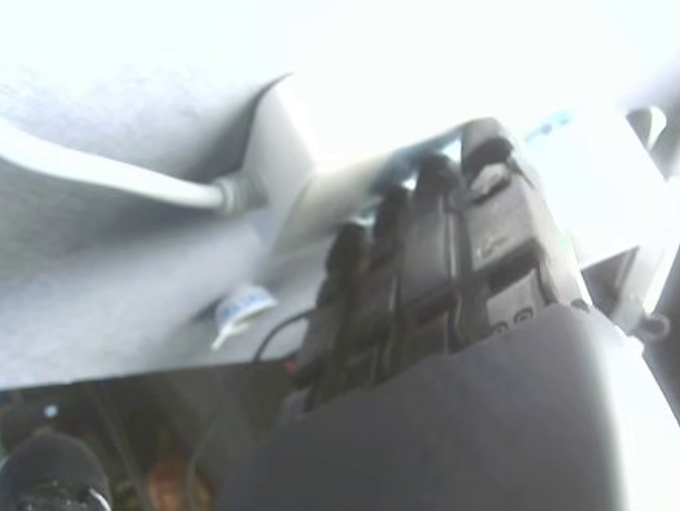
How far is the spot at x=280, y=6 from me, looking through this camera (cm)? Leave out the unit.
13.1
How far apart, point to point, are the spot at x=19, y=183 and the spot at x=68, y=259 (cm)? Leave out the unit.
5.6
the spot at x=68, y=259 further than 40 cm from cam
no
